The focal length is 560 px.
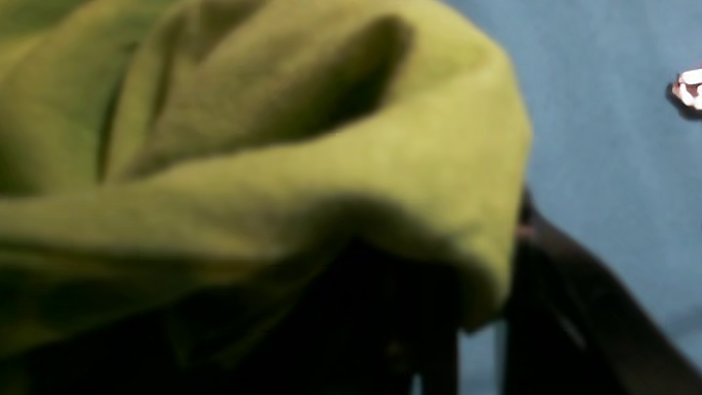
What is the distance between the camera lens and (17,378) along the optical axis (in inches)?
7.63

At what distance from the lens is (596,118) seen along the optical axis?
240 millimetres

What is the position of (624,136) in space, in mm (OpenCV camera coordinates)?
(122, -28, 236)

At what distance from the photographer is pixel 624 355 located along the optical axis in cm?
6.0

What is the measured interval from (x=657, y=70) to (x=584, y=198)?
0.077 m

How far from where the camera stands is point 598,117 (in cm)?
24.0

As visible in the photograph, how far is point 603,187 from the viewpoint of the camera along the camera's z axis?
229mm

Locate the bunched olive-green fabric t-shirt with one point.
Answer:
(121, 128)

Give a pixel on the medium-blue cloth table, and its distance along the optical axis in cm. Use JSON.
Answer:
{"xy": [633, 182], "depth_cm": 22.8}

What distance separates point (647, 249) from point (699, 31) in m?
0.116

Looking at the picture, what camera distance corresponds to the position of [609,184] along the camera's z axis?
9.02 inches

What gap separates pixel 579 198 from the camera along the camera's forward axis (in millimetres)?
228

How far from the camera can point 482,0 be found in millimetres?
267

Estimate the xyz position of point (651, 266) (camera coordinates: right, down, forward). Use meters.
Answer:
(0.125, 0.028, 0.215)
